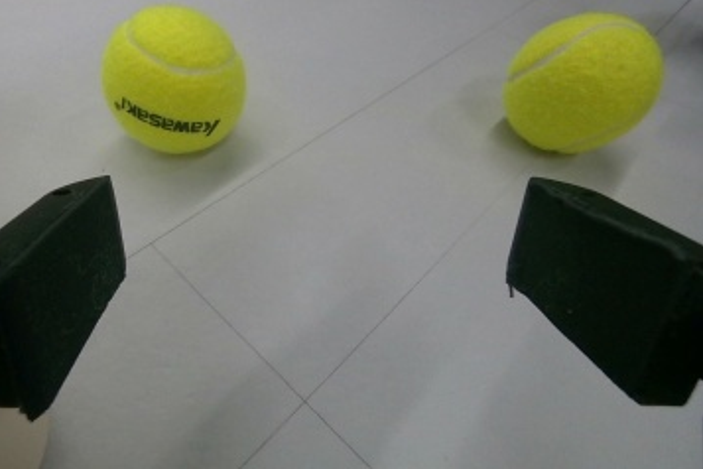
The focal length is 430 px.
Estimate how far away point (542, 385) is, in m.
0.151
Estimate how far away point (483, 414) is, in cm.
14.3
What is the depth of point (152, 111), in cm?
18.2
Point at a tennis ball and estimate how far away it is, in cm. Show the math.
Location: (585, 67)
Opposite edges: (553, 24), (611, 140)
Apparent size = √((611 - 553)² + (140 - 24)²) = 130 px
True size ≈ 6.3 cm
Distance from the camera = focal length · true size / apparent size = 430 · 6.3 / 130 = 20.8 cm
